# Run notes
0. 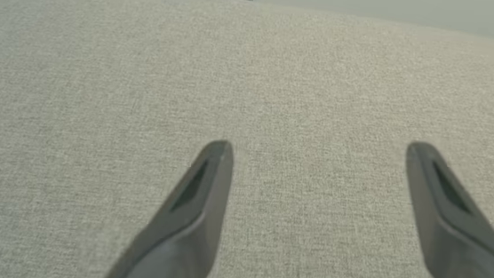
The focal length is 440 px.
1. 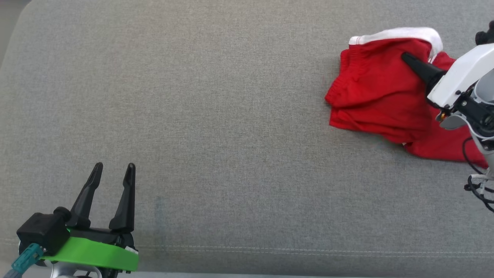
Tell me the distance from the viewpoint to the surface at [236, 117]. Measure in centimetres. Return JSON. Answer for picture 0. {"estimate_cm": 27.9}
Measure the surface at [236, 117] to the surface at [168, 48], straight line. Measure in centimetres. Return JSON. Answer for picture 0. {"estimate_cm": 9.6}
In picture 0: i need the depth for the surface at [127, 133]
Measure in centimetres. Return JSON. {"estimate_cm": 26.4}
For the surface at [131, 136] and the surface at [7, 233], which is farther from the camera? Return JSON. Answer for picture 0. {"estimate": "surface at [131, 136]"}
